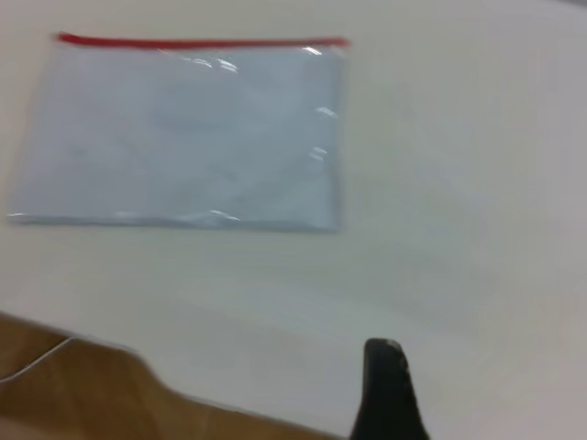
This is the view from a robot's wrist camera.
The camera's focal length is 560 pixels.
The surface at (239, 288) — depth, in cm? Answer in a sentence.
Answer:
The surface at (239, 288) is at a depth of 48.4 cm.
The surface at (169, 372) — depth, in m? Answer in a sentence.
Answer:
The camera sees the surface at (169, 372) at a depth of 0.449 m.
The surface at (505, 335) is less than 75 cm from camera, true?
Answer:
Yes.
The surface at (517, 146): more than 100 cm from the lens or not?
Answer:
No.
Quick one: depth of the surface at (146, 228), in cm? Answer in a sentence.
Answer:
Seen from the camera, the surface at (146, 228) lies at a depth of 50.6 cm.
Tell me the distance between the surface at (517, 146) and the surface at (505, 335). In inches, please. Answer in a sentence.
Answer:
The vector from the surface at (517, 146) to the surface at (505, 335) has a length of 7.9 in.
